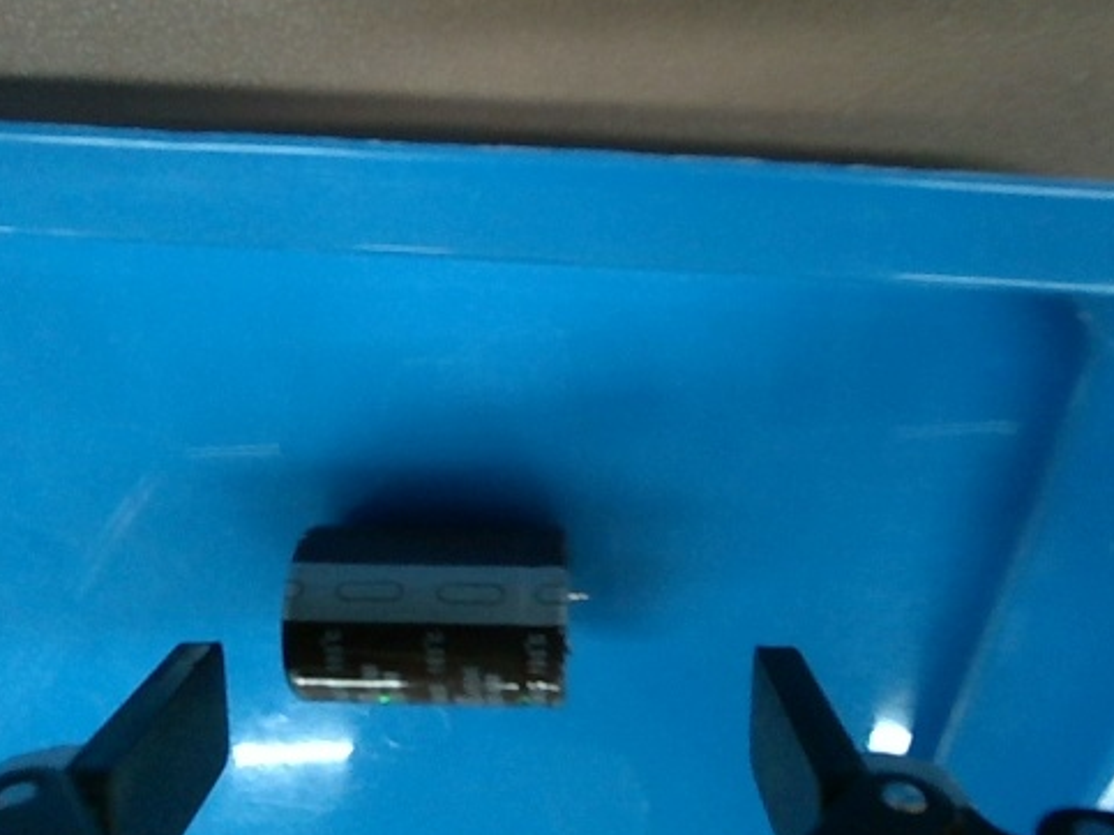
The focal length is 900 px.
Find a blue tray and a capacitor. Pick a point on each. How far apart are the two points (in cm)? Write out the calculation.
Blue tray: pixel (492, 208), depth ~ 10.6 cm
Capacitor: pixel (430, 621), depth ~ 14.4 cm
Difference in the image plane ~ 6.1 cm
Depth difference = 14.4 - 10.6 = 3.8 cm
Distance = sqrt(difference in the image plane**2 + depth difference**2) = sqrt(6.1**2 + 3.8**2) = 7.2 cm
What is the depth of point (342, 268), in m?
0.144
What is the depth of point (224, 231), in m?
0.108
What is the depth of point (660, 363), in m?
0.151
